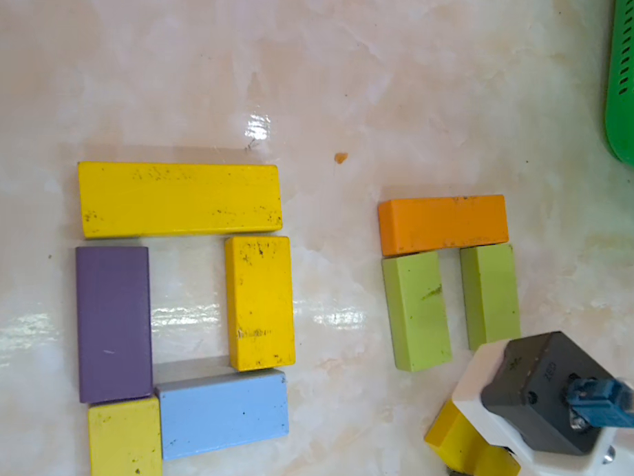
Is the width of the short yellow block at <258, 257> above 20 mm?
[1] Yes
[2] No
1
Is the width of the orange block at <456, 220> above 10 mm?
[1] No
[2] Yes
2
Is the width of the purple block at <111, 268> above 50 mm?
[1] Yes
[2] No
2
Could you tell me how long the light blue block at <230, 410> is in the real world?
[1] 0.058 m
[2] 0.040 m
1
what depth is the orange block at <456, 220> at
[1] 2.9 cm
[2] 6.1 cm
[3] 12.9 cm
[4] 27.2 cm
4
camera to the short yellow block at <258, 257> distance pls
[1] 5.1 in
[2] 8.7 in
2
